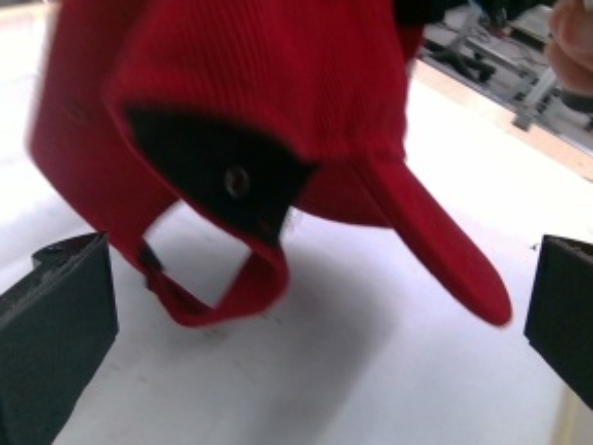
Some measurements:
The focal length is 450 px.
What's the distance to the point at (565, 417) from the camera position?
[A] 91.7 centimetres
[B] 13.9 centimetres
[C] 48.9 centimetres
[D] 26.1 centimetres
D
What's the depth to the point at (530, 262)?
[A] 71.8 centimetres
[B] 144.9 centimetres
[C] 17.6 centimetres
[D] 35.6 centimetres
D
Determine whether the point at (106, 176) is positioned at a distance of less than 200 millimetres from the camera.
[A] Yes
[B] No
A
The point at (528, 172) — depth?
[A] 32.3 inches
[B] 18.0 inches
B
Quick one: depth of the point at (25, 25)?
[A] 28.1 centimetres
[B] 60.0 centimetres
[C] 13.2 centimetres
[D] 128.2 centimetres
A
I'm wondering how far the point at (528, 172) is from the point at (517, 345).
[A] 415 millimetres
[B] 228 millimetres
B
